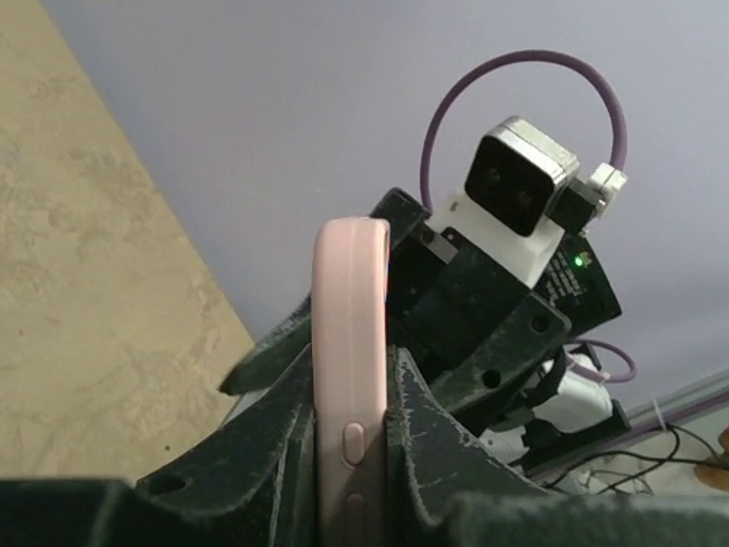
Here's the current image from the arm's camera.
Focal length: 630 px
Q1. Which is closest to the camera between point (381, 525) and point (379, 167)?
A1. Point (381, 525)

Q2. How far is point (490, 352) from me, looking through this camera?
A2. About 26 centimeters

Q3. how far away is point (723, 57) from point (82, 273)
A3. About 73 centimeters

Q4. Now find how far point (379, 167) is from point (490, 352).
A4. About 54 centimeters

Q5. Which one is more distant from the lens: point (82, 273) or point (620, 398)?
A5. Point (620, 398)

Q6. distance point (620, 398) and point (381, 525)
A6. About 80 centimeters

